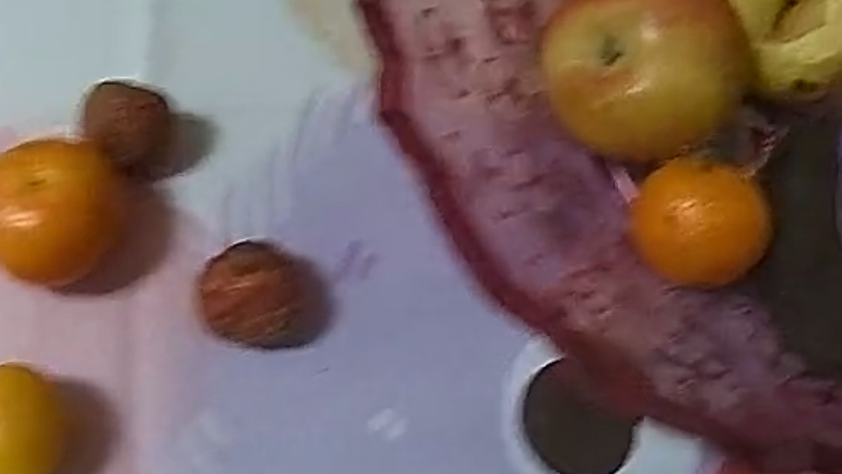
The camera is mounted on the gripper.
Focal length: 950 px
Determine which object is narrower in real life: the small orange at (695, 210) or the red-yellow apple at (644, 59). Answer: The small orange
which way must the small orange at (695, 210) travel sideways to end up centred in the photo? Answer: Left
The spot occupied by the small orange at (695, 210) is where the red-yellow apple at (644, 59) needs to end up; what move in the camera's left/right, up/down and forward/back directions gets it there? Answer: Right by 1.6 centimeters, down by 4.7 centimeters, forward by 0.5 centimeters
